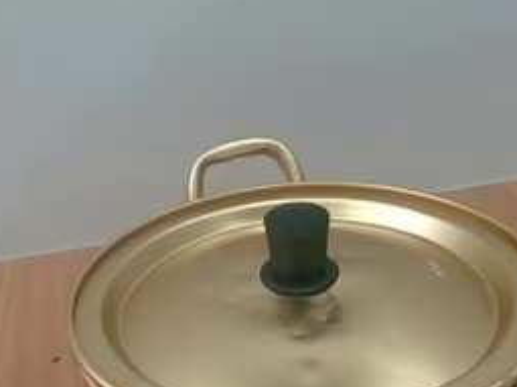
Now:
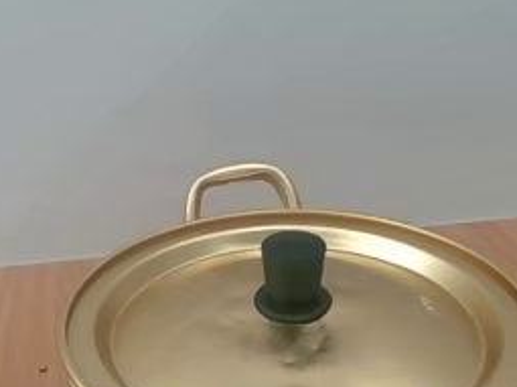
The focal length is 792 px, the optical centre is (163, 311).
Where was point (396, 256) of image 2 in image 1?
[403, 223]
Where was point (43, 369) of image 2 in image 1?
[55, 358]
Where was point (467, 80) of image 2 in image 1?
[468, 40]
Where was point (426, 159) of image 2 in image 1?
[431, 124]
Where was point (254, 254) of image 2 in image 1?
[258, 229]
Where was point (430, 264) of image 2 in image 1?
[438, 229]
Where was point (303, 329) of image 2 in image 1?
[310, 301]
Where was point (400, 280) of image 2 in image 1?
[408, 247]
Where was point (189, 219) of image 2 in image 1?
[192, 199]
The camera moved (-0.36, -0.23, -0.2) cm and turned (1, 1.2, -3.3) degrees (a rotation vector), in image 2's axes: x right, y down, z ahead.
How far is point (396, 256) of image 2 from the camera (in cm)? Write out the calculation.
Same point in image 1: (403, 223)
Lens distortion: small
Without the rotation = (403, 223) rotated by (-1, -1.2, 3.3) degrees = (389, 251)
Disparity in x = 389 - 396 = -7 px, too small to triangulate
Estimated depth ≈ 32.8 cm
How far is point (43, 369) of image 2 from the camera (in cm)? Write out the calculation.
Same point in image 1: (55, 358)
Lens distortion: small
Without the rotation = (55, 358) rotated by (-1, -1.2, 3.3) degrees = (35, 365)
Disparity in x = 35 - 43 = -8 px, too small to triangulate
Estimated depth ≈ 40.1 cm
